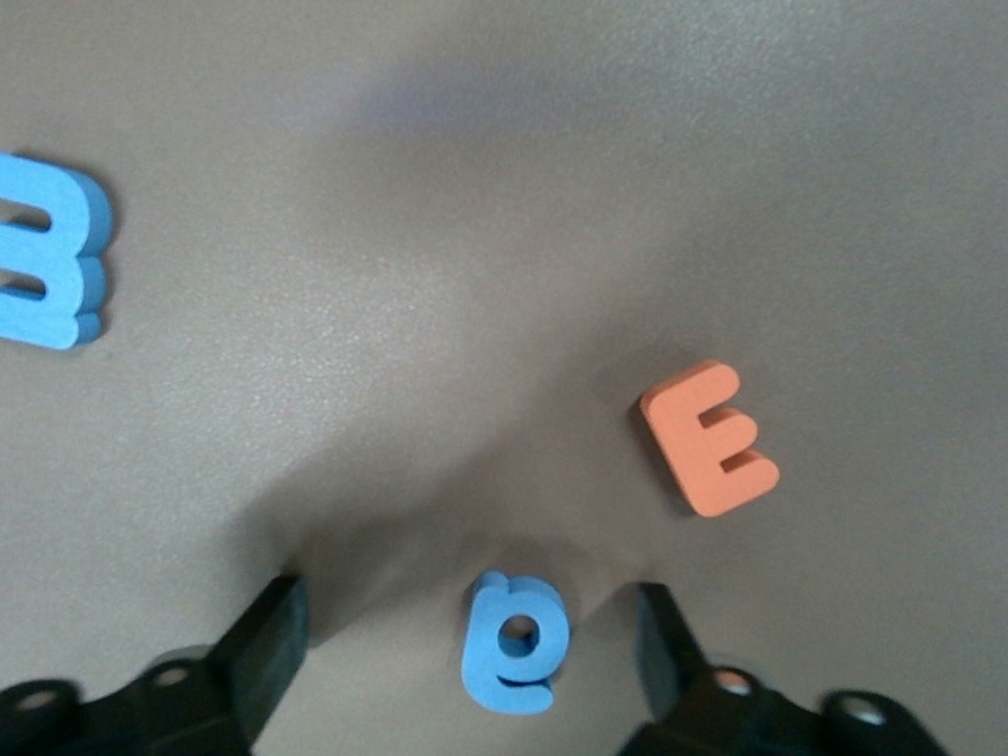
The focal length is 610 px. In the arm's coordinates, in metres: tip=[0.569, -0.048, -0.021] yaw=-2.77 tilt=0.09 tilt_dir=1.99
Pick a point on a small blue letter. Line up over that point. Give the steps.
Small blue letter: at (512, 641)
Where the gripper would land: (470, 615)
Offset right in the image ≈ 0.011 m
Offset up in the image ≈ 0.002 m
Image right, in the arm's axes = (cos(yaw), sin(yaw)) = (cos(-2.77), sin(-2.77)) = (-0.932, -0.363)
Image up, in the arm's axes = (-sin(yaw), cos(yaw)) = (0.363, -0.932)
Move = offset right × image right + offset up × image up = 0.011 × (-0.932, -0.363) + 0.002 × (0.363, -0.932) = (-0.010, -0.006) m
New position = tip + move = (0.569, -0.048) + (-0.010, -0.006) = (0.559, -0.054) m
Distance to move = √((-0.010)² + (-0.006)²) = 0.012 m
Lined up to begin with (within 0.02 m)? 0.012 < 0.02, so yes
